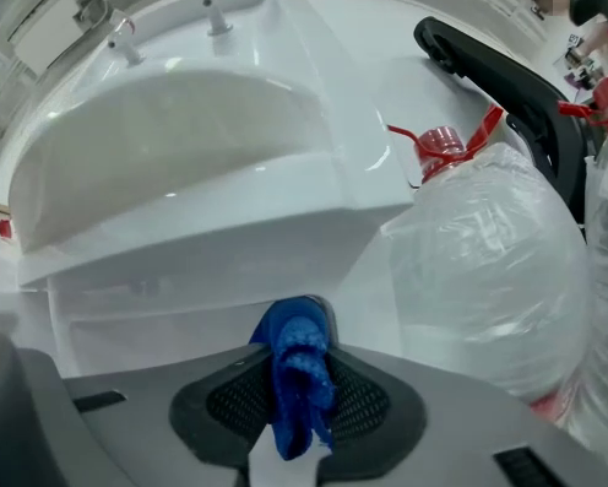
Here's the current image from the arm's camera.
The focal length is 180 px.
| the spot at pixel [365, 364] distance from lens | 7.2 cm |
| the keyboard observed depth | not in this picture |
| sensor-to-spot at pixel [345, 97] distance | 7.8 cm |
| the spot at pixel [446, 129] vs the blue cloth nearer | the blue cloth |
